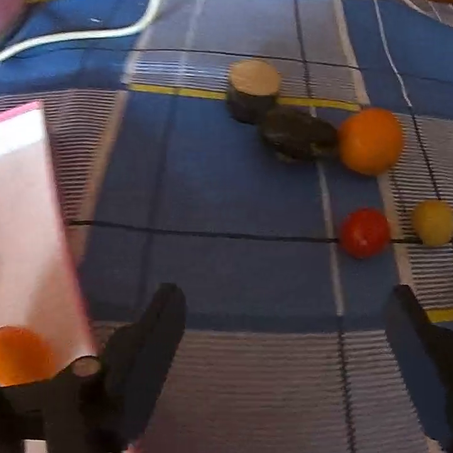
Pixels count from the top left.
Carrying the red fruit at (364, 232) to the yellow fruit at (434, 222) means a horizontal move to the right in the frame.
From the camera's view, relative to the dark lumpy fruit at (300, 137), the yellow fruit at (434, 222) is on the right.
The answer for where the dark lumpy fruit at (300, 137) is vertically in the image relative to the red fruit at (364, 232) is up.
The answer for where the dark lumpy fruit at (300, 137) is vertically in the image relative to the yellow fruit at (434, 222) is up.
